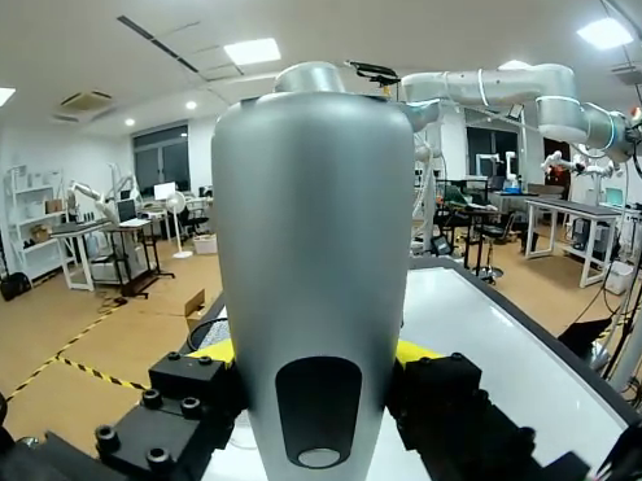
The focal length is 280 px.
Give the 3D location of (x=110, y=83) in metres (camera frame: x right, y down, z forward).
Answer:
(-2.755, -2.062, 2.351)

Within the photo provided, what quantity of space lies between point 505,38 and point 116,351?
4.73 meters

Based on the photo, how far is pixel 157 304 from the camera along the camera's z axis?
2.22 metres

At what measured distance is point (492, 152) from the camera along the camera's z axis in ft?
16.23

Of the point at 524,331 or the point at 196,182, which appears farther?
the point at 196,182

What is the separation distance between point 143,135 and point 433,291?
6.77m

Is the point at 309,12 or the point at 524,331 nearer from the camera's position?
the point at 524,331

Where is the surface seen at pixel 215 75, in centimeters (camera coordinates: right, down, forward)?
(-150.0, -236.2, 321.2)

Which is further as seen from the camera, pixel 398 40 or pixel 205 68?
pixel 205 68

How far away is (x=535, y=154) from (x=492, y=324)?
664.6 cm

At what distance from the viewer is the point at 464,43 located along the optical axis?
7.568 feet

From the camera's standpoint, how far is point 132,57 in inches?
77.56

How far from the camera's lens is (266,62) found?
3092 mm

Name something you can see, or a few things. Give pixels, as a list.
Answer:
- probe [317, 300]

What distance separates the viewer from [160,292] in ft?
8.10

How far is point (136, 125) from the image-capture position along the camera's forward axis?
449.3cm

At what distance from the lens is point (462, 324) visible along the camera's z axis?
44.0cm

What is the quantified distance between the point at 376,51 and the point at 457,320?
11.692ft
